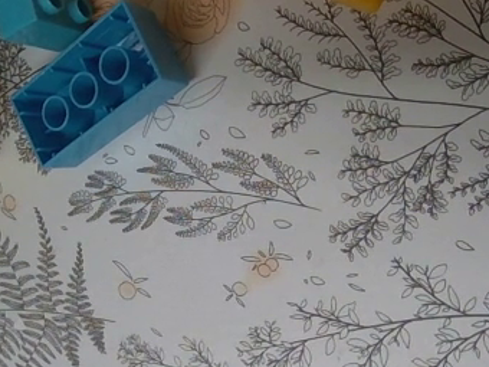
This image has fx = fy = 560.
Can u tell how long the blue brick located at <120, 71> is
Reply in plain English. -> Measured along its longest side, the blue brick located at <120, 71> is about 6.6 cm.
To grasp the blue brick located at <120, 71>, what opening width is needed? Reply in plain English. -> The blue brick located at <120, 71> has a width of 3.5 cm.
